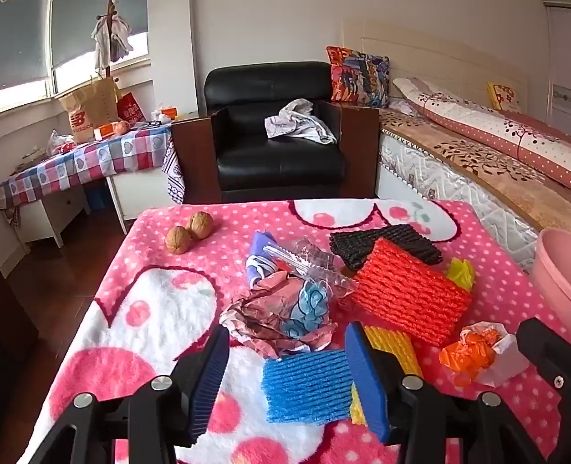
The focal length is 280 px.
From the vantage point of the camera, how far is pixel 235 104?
150.8 centimetres

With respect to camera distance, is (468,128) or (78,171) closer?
(468,128)

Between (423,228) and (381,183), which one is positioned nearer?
(423,228)

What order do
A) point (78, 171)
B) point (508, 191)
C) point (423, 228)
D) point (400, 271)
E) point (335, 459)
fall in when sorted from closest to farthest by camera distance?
point (335, 459), point (400, 271), point (423, 228), point (508, 191), point (78, 171)

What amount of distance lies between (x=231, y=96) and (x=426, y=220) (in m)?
1.455

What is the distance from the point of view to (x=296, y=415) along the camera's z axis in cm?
14.4

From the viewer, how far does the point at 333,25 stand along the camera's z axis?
1433 mm

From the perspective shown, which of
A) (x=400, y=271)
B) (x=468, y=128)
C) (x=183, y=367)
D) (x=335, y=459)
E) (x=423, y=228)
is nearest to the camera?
(x=183, y=367)

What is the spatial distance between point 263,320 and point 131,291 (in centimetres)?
16.2

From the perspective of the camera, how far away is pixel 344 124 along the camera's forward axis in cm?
112.4

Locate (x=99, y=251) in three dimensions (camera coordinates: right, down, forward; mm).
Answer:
(-1002, 81, 1274)

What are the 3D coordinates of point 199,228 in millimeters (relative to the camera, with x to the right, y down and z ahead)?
(-106, -5, 336)

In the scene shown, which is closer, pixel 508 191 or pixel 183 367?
pixel 183 367

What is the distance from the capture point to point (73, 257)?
123.7 centimetres

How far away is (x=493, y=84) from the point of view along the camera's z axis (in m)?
1.487

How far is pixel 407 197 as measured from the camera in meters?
1.036

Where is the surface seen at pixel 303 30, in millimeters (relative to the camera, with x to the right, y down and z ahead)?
(108, -1291, 1450)

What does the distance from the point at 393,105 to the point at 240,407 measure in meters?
1.759

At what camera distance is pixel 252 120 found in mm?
1460

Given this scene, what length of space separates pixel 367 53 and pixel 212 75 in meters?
0.957

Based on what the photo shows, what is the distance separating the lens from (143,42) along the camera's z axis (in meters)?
1.371

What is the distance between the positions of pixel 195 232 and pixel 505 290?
0.377 m

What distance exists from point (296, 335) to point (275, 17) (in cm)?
188.3
